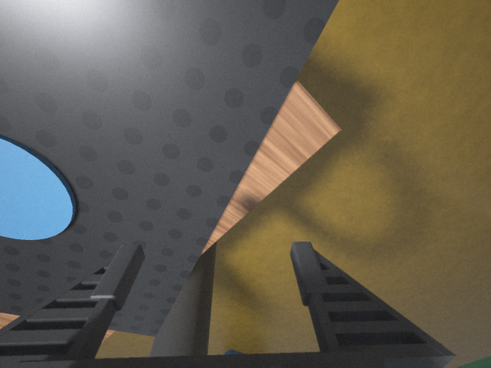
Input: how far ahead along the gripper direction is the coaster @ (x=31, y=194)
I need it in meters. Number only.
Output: 0.069
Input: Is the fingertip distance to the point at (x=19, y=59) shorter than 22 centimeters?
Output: Yes.
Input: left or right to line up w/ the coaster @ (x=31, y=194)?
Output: left
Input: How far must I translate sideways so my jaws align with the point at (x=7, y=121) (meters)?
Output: 0.135 to the left
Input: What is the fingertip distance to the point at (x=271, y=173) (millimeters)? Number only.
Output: 86
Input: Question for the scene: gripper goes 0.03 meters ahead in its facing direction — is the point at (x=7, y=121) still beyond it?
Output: Yes.
